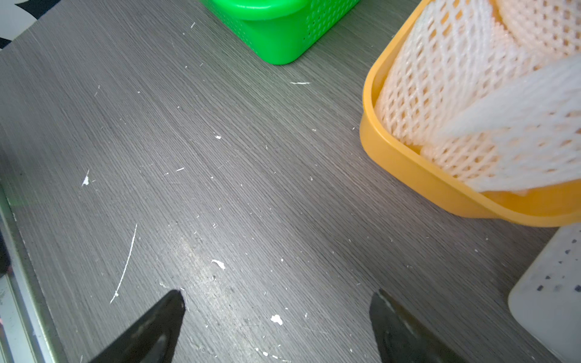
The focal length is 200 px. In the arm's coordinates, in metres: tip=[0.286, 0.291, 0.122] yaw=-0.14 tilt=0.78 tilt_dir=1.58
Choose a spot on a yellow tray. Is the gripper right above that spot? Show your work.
Yellow tray: at (452, 195)
Spot straight below the gripper: (297, 275)
Offset right in the picture ≈ 0.120 m
Offset up in the picture ≈ 0.058 m
Picture right, in the arm's axes = (cos(yaw), sin(yaw)) = (cos(-0.14), sin(-0.14)) = (0.990, -0.140)
Picture up, in the arm's axes = (-sin(yaw), cos(yaw)) = (0.140, 0.990)
Move = offset right × picture right + offset up × picture up = 0.120 × (0.990, -0.140) + 0.058 × (0.140, 0.990) = (0.127, 0.041) m
Target = tip + move = (0.286, 0.291) + (0.127, 0.041) = (0.413, 0.332) m
Length of the move = √(0.127² + 0.041²) = 0.133 m
Lined up (within 0.02 m)? 0.133 ≥ 0.02, so no
